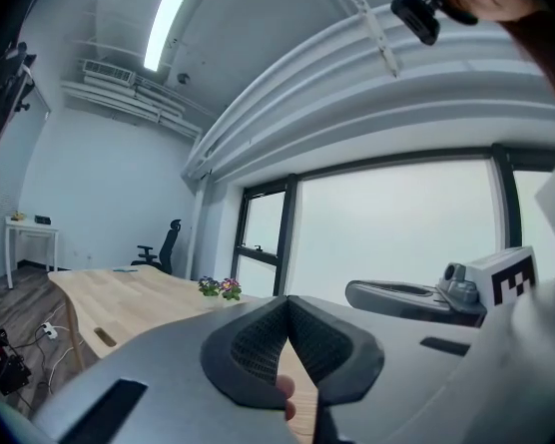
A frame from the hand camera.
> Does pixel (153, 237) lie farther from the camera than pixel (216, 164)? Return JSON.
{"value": true}
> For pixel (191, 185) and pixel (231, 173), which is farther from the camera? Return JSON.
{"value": "pixel (191, 185)"}
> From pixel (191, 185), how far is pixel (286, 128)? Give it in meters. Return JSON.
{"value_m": 2.20}
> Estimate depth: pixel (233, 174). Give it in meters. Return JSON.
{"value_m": 1.95}
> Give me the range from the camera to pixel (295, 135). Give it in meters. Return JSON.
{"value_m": 1.18}
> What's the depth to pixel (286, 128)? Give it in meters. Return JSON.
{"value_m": 1.15}
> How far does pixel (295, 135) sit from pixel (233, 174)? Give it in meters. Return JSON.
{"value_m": 1.08}
